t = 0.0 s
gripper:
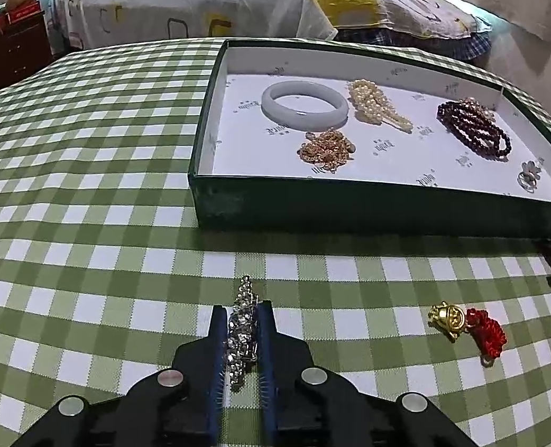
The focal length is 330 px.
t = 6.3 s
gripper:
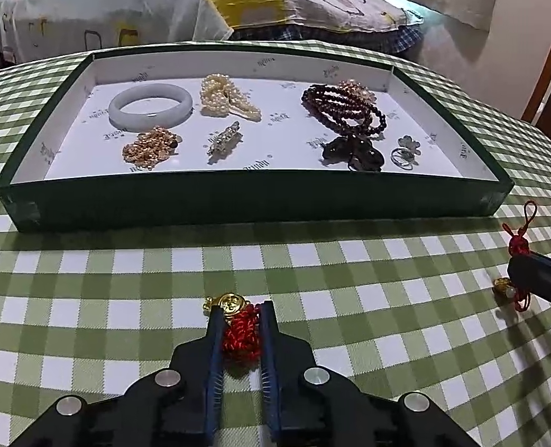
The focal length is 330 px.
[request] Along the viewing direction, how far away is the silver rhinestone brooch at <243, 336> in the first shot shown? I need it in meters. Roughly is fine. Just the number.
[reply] 0.12
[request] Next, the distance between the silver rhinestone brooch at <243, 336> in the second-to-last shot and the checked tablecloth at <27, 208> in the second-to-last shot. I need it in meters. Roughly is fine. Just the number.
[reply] 0.16
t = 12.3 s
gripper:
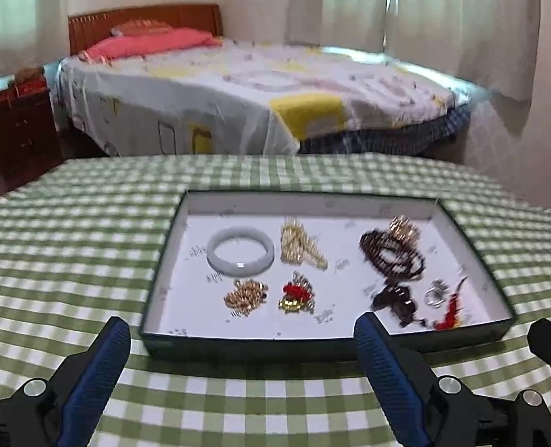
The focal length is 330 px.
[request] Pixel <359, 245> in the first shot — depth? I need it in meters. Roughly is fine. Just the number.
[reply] 0.16
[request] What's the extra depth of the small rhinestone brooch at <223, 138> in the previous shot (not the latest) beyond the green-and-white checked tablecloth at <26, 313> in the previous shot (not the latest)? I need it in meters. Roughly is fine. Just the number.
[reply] 0.10
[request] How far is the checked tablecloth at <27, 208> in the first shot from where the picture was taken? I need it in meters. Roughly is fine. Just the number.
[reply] 0.16
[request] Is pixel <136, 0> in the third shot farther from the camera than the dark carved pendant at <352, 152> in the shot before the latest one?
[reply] Yes
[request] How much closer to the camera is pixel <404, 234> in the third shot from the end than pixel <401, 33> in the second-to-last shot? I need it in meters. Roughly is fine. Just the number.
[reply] 1.08
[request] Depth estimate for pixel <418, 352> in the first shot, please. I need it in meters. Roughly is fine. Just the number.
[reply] 0.12
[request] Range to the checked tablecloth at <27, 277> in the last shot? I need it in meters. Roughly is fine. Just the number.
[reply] 0.28
